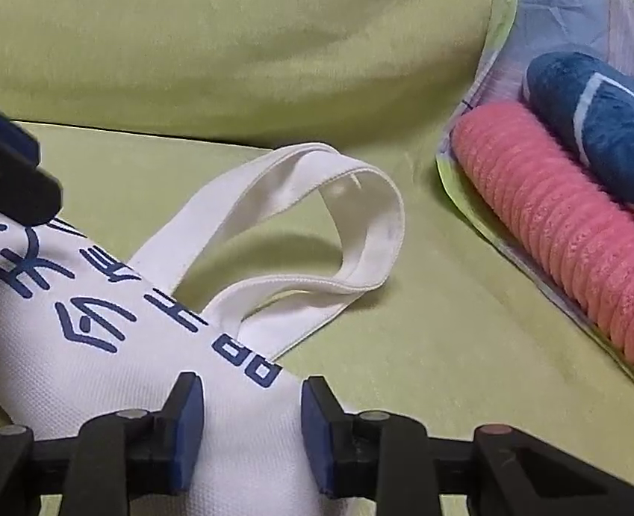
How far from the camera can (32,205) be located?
0.543 feet

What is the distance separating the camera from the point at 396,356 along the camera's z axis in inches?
11.28

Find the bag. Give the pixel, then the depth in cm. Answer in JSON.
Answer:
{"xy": [112, 321], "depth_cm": 16.3}

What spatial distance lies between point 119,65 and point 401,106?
30.4 centimetres

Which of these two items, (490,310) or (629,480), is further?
(490,310)

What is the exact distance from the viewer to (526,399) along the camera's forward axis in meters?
0.290

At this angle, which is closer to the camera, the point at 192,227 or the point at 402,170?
the point at 192,227

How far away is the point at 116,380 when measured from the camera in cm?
14.8

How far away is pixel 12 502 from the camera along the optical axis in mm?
68

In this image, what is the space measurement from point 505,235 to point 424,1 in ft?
0.849

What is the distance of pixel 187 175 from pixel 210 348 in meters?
0.317

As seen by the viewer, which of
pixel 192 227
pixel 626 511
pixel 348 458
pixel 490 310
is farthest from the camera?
pixel 490 310

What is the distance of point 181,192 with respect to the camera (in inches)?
16.55

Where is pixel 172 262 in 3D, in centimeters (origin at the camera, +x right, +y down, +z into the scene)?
(-5.5, 0.1, 21.7)

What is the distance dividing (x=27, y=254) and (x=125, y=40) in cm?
40.8

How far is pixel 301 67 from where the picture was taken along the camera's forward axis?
564 mm

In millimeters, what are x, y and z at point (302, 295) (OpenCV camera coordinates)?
(-7, 19, 289)

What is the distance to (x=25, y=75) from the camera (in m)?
0.496
